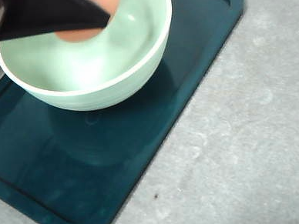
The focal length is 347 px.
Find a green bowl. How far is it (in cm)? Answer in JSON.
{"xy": [99, 72], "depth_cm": 30.0}
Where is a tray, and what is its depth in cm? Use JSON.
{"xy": [105, 165], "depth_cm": 26.8}
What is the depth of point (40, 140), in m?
0.29
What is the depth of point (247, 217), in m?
0.24
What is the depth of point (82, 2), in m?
0.22
